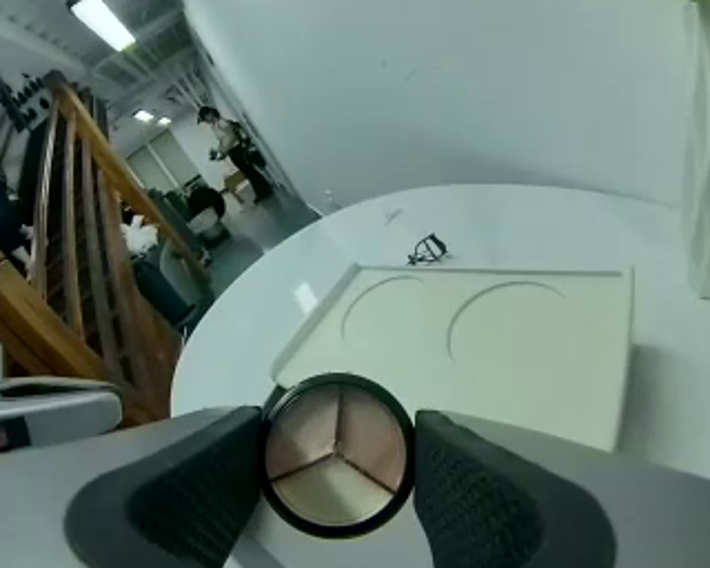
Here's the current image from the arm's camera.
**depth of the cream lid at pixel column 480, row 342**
0.207 meters

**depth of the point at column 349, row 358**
0.254 meters

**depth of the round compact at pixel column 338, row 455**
0.097 meters

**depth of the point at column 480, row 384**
0.186 meters

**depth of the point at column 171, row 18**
2.195 meters

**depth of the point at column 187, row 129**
3.312 meters

